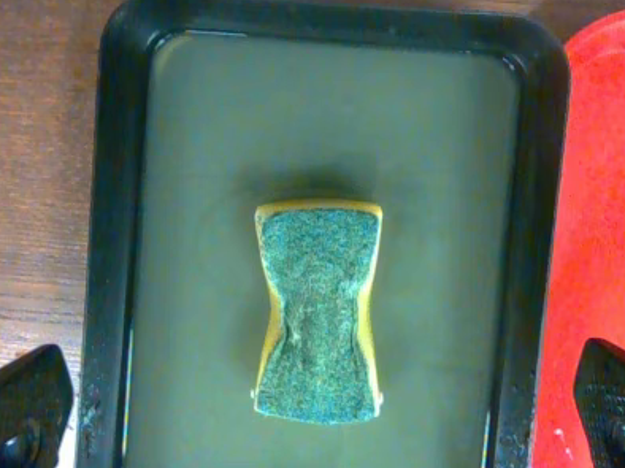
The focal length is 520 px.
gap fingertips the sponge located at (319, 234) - 0.124 metres
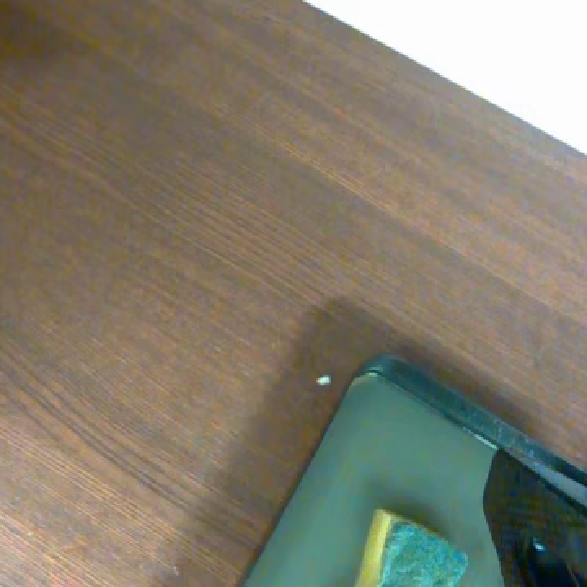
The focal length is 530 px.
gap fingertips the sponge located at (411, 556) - 0.284 metres
